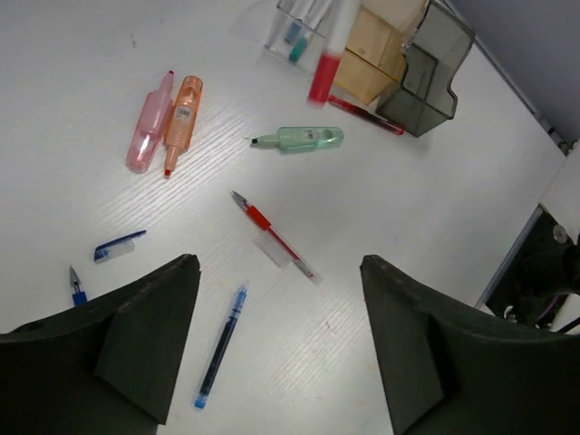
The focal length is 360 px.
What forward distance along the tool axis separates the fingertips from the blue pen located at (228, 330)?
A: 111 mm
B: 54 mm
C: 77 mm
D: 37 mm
B
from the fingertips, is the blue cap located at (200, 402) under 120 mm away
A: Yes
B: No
B
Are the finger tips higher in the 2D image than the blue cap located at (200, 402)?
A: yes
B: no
A
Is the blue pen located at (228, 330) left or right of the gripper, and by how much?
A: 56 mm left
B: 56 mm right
A
